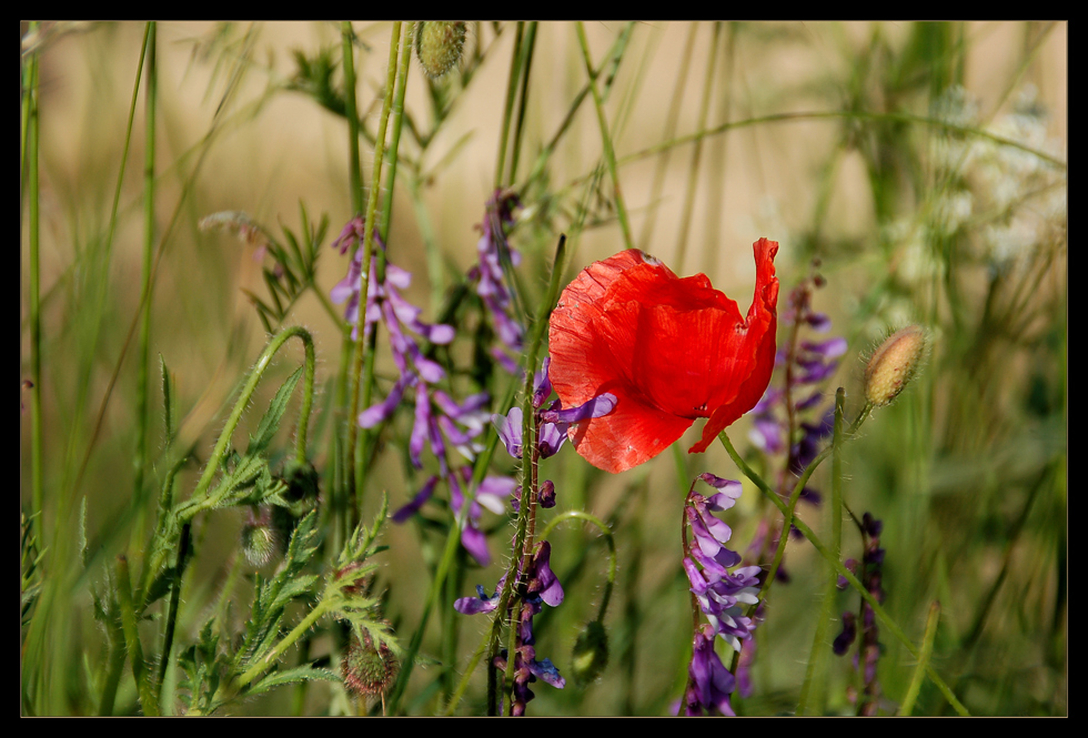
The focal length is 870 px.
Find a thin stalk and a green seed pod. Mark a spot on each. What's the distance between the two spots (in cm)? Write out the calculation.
Thin stalk: pixel (344, 350), depth ≈ 24.8 cm
Green seed pod: pixel (894, 364), depth ≈ 18.7 cm
Offset in the image plane ≈ 13.2 cm
Depth offset = 24.8 − 18.7 = 6.1 cm
Total distance = √(offset in the image plane² + depth offset²) = √(13.2² + 6.1²) = 14.5 cm
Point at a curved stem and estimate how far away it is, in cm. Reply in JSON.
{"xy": [368, 256], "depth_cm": 21.4}
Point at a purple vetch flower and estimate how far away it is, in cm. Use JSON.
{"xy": [716, 595], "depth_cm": 18.6}
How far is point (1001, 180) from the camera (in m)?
0.353
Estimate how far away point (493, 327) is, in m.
0.268
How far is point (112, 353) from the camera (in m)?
0.288
